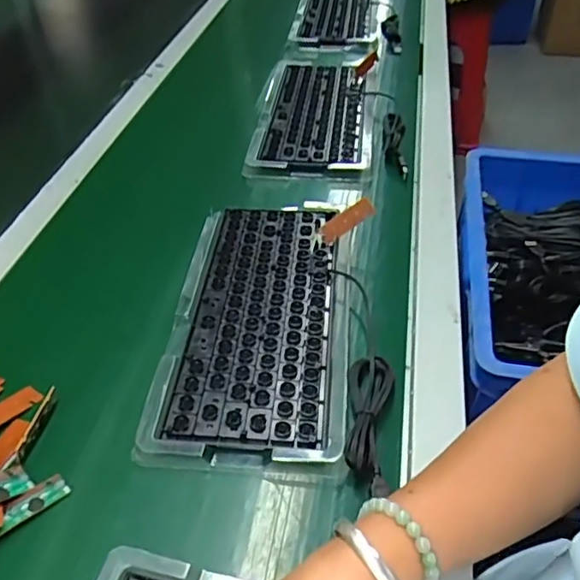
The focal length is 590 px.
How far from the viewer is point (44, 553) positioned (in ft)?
1.245

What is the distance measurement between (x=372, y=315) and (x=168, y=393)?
7.46 inches

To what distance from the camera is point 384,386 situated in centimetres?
46.1

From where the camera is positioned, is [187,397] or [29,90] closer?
[187,397]

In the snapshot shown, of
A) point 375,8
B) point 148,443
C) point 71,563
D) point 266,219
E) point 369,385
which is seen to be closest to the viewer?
point 71,563

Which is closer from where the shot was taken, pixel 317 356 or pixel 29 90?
pixel 317 356

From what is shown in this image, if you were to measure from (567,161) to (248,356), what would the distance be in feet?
1.832

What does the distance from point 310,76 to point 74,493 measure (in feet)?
2.449

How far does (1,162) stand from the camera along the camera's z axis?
6.309ft

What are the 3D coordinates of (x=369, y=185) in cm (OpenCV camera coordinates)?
(9.6, -12.7, 71.6)

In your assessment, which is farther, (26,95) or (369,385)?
(26,95)

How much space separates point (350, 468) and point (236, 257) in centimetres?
26.0

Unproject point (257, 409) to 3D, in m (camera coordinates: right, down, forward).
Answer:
(-0.025, 0.092, 0.447)

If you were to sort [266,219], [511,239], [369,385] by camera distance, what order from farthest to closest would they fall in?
[511,239] > [266,219] > [369,385]

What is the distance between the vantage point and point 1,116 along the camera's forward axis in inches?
67.98

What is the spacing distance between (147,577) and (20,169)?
1902 millimetres

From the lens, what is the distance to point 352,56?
1.096 meters

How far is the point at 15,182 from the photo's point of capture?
2.026 meters

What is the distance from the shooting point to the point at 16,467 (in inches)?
16.55

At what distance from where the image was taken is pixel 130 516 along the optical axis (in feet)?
1.287

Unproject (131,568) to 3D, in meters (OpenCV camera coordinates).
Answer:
(-0.099, 0.173, 0.357)

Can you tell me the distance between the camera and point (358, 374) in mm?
472

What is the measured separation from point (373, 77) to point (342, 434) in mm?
709
